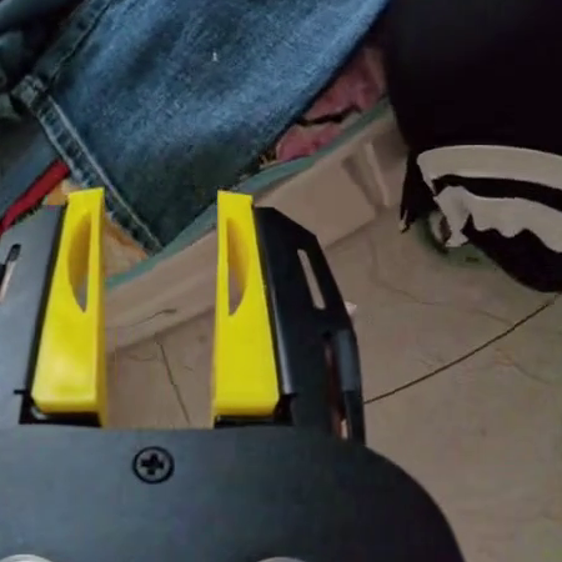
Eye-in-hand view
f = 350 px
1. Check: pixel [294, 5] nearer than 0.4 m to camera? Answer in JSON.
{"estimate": true}
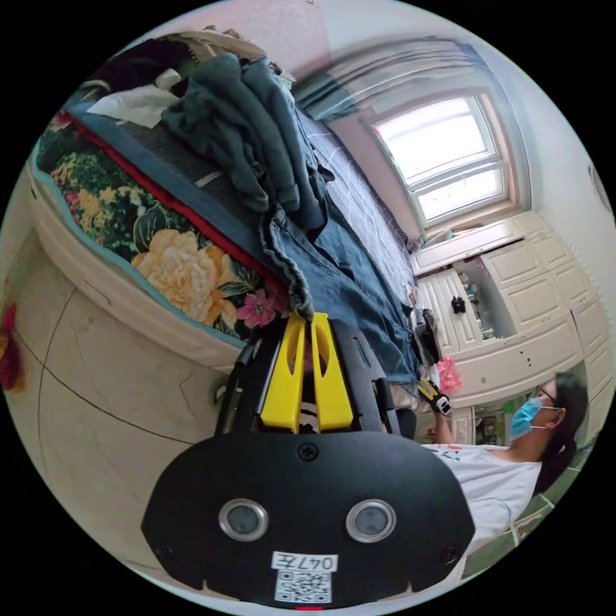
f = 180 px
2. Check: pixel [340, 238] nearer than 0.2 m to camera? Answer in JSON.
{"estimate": false}
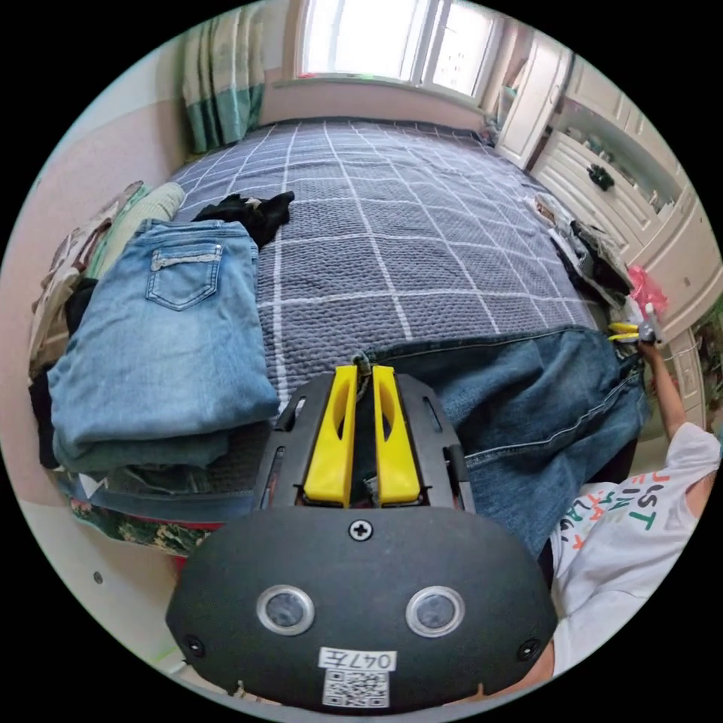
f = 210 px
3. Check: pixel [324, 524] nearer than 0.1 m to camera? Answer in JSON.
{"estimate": true}
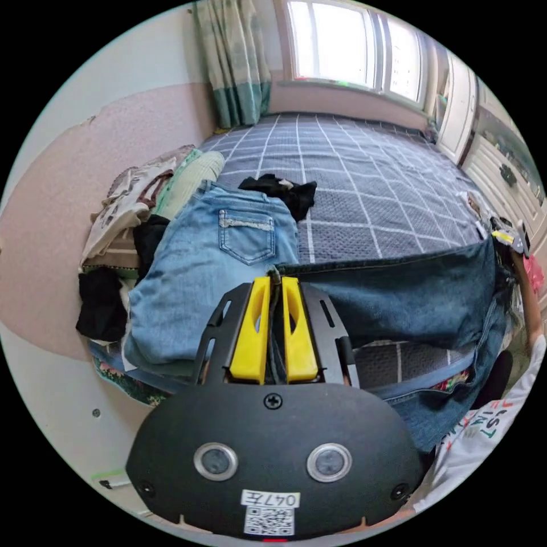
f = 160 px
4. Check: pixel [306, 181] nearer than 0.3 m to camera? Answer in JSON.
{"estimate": false}
